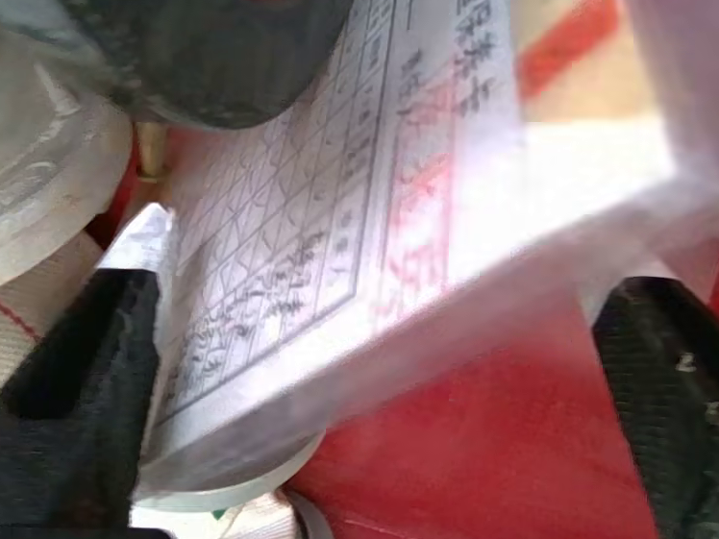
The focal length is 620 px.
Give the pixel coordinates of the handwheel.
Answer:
[211, 12]

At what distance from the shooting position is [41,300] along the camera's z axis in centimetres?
21.6

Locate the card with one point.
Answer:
(345, 196)

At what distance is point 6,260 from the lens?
140mm

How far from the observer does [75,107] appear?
0.482ft

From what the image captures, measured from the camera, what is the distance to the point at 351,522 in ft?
1.444

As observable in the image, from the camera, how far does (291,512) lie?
37.9 centimetres

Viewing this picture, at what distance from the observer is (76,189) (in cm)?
14.9

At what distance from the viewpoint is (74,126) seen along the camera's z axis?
147mm
